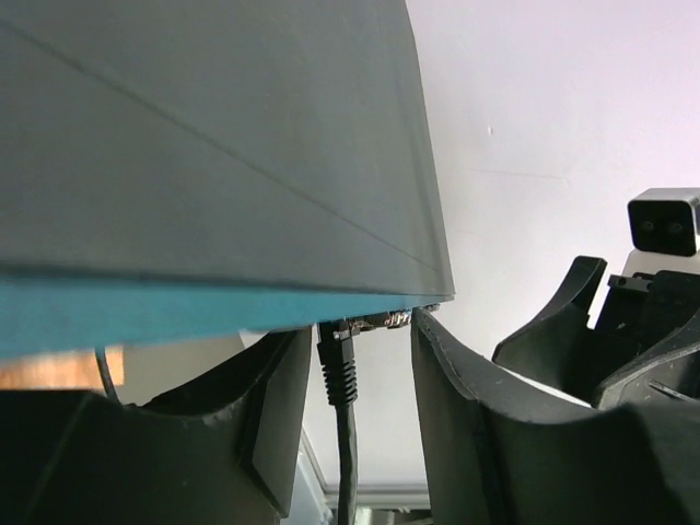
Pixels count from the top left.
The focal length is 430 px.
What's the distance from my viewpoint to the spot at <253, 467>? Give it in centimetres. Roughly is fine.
It's roughly 8 centimetres from the lens.
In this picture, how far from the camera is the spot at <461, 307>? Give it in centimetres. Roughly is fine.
62 centimetres, roughly.
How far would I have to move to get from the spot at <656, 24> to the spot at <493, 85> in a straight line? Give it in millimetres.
approx 174 millimetres
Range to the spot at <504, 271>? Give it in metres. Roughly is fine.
About 0.59 metres from the camera.
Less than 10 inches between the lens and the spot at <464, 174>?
no
